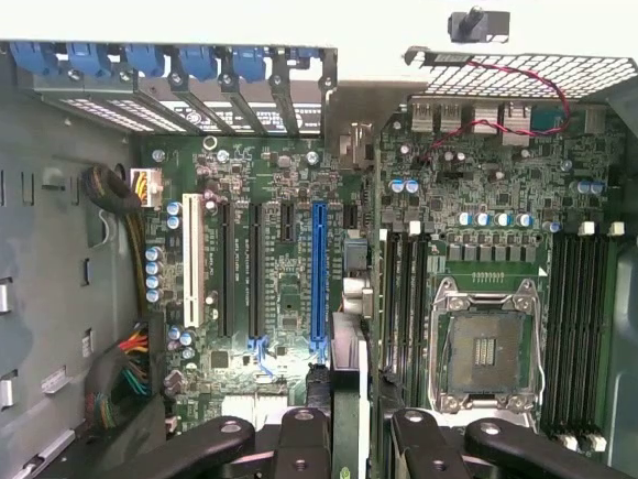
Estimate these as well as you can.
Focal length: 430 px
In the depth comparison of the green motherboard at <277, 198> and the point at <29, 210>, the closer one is the point at <29, 210>.
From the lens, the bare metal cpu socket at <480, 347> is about 0.294 m away.
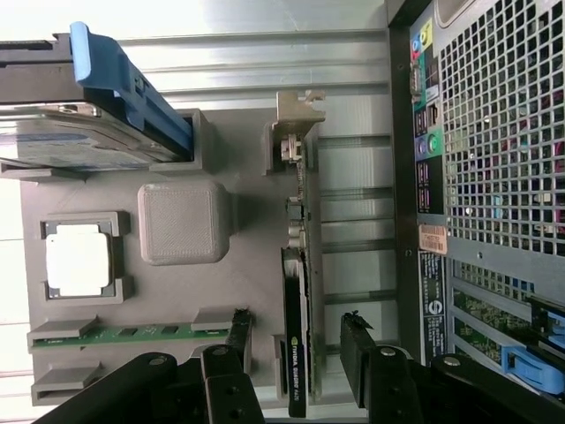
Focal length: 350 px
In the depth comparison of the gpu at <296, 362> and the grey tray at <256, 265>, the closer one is the gpu.
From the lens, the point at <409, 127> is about 0.247 m away.
